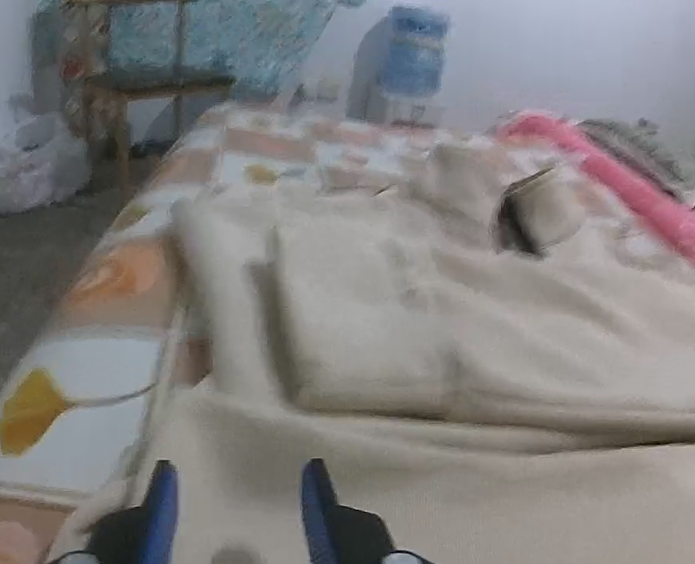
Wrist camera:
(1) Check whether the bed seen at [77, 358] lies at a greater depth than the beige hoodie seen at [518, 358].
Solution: no
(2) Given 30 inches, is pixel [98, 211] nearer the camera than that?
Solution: no
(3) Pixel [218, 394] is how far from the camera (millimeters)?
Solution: 169 millimeters
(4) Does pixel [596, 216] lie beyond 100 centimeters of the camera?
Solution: no
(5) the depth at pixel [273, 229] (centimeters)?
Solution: 26.9 centimeters
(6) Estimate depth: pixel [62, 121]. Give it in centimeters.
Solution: 153.7 centimeters
